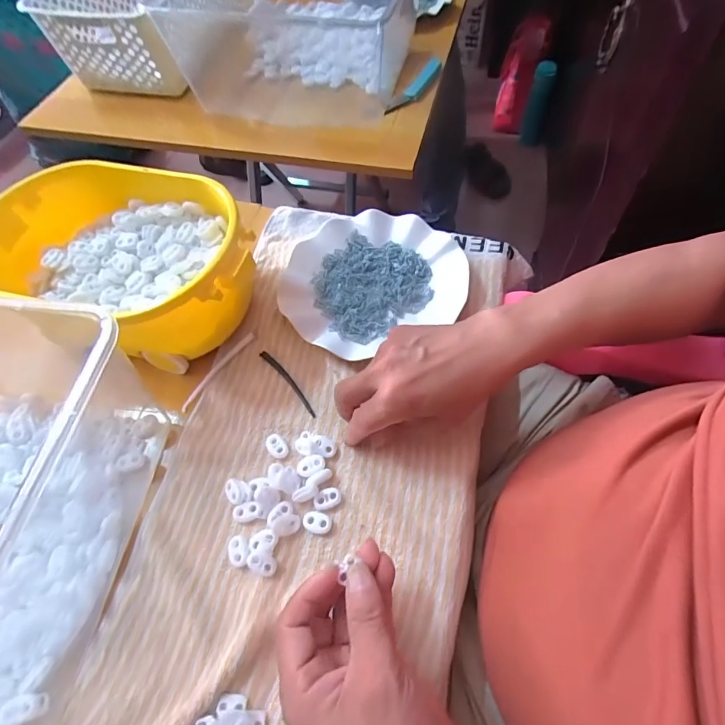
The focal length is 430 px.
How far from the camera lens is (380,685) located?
22.1 cm

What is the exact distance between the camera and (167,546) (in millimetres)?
346

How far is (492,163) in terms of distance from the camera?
1180mm

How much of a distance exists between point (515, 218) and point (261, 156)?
2.973 ft

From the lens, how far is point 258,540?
0.339m

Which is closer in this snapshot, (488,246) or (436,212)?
(488,246)

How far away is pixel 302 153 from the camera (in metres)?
0.587

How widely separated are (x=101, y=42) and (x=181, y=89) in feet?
0.347

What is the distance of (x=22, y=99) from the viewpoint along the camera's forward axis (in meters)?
1.163

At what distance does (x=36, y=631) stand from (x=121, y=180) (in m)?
0.380

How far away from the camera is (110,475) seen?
361 mm

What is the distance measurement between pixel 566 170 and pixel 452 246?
2.565 ft

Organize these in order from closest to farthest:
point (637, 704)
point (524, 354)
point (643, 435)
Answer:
1. point (637, 704)
2. point (643, 435)
3. point (524, 354)

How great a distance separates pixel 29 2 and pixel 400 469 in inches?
31.11

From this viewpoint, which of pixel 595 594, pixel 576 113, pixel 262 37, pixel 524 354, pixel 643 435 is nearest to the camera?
pixel 595 594

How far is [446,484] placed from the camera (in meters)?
0.348

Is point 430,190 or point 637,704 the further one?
point 430,190

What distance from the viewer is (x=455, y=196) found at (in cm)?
119.2

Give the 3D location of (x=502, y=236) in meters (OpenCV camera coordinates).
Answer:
(0.434, -0.387, 1.295)

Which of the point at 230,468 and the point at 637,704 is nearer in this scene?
the point at 637,704

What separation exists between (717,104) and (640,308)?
209 millimetres

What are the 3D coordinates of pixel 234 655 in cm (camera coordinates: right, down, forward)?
(-8.5, 19.8, 30.0)

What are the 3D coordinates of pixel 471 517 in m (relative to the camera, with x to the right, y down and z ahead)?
(0.087, 0.121, 0.335)
